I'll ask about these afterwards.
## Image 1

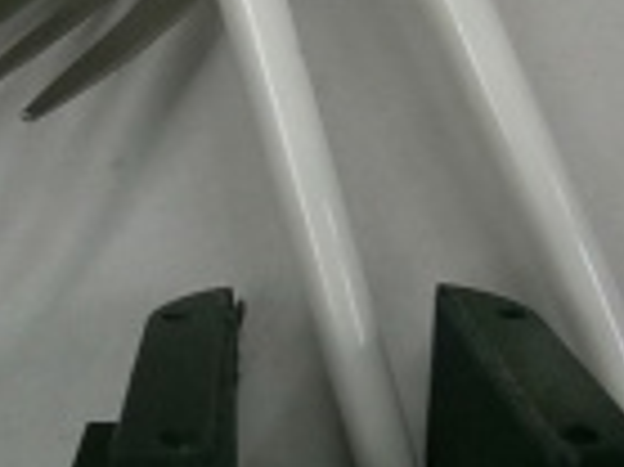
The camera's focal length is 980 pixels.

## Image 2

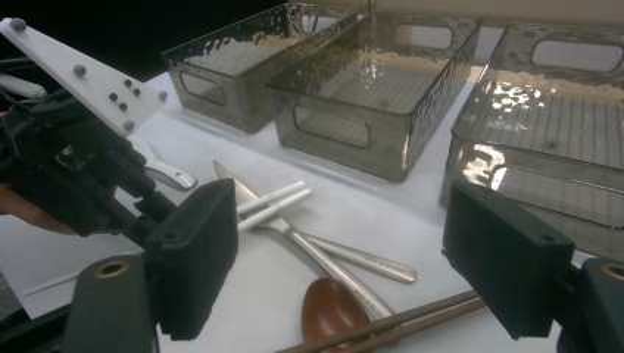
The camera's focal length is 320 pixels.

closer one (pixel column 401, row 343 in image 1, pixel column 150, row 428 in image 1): pixel column 150, row 428 in image 1
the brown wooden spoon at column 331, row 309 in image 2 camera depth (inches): 8.0
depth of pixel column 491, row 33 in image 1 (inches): 4.8
